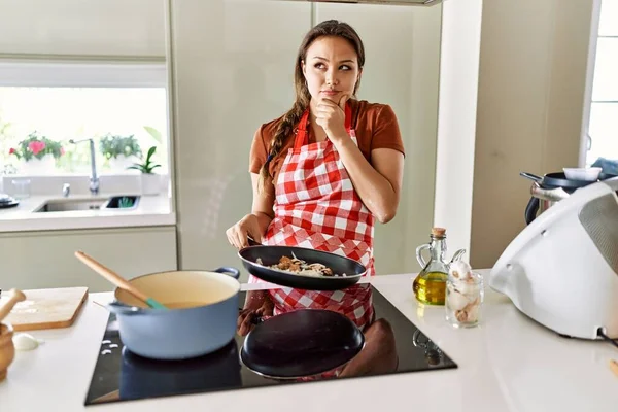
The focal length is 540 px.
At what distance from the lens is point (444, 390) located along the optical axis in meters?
0.68

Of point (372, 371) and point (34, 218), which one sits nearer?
point (372, 371)

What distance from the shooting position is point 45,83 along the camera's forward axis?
7.26 ft

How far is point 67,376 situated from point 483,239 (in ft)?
4.50

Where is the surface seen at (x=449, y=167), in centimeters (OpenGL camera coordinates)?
(51, 14, -196)

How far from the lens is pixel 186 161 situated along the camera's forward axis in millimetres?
1997

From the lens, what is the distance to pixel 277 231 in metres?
1.38

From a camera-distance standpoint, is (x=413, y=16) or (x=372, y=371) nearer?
(x=372, y=371)

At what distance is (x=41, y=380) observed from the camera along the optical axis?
0.69m

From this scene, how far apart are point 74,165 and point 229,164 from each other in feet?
3.18

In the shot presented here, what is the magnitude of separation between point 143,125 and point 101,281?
0.88 meters

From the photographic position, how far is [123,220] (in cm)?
198

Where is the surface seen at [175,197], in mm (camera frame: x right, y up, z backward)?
(-493, 32, -2010)

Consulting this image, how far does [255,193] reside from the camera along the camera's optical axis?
1.49 metres

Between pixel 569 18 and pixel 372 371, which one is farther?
pixel 569 18

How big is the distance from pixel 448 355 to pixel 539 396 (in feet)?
0.45

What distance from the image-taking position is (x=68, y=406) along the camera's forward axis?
63 centimetres

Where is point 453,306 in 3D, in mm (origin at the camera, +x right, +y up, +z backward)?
(234, -162, -880)

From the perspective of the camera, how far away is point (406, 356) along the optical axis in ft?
2.51

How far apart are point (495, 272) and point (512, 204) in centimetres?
87

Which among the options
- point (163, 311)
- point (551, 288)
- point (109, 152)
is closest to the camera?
point (163, 311)

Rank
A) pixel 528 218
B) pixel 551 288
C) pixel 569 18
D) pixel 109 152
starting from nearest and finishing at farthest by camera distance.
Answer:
pixel 551 288 < pixel 528 218 < pixel 569 18 < pixel 109 152

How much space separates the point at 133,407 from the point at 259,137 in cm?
97
